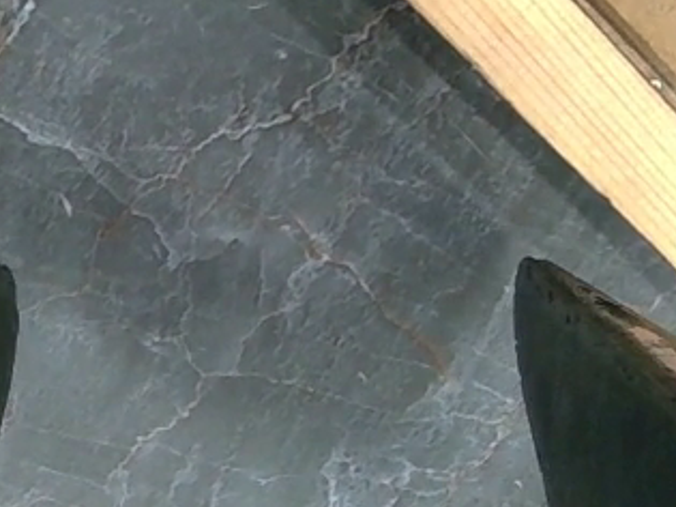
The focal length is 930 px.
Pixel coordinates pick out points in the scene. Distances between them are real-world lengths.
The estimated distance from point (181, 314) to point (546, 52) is 7.7cm.
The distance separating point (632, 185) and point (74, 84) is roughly 8.4cm.
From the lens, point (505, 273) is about 16.1cm away.
